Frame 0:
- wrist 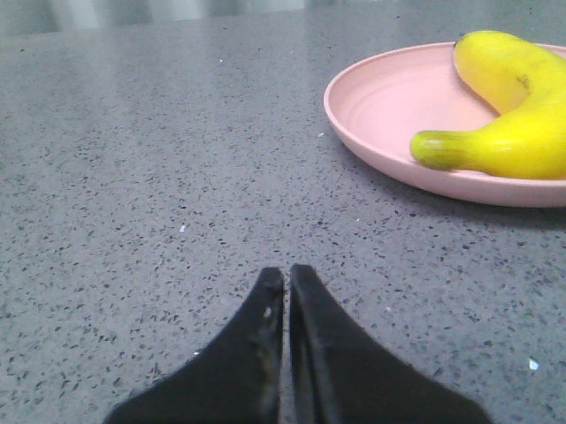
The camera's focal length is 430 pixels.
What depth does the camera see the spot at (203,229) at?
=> 219 mm.
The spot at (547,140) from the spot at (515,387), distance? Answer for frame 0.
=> 102 mm.
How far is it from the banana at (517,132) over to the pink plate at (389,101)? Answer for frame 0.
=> 137 mm.
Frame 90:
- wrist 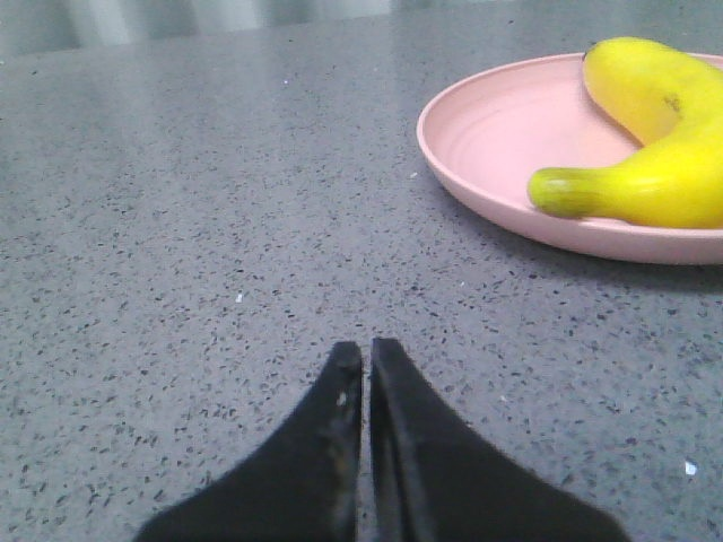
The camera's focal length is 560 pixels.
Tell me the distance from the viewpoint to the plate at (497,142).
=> 307 mm.
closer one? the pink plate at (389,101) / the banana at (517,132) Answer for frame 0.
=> The banana.
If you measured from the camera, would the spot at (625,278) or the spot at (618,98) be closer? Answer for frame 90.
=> The spot at (625,278).
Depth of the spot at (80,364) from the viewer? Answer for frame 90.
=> 198 mm.
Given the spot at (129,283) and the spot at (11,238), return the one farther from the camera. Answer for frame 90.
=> The spot at (11,238).
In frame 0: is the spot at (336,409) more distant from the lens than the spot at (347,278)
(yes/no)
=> No.
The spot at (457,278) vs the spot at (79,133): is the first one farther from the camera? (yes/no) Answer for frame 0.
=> No.
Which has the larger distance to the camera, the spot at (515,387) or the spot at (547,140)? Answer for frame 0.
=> The spot at (547,140).
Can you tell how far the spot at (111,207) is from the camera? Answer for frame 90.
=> 297 mm.
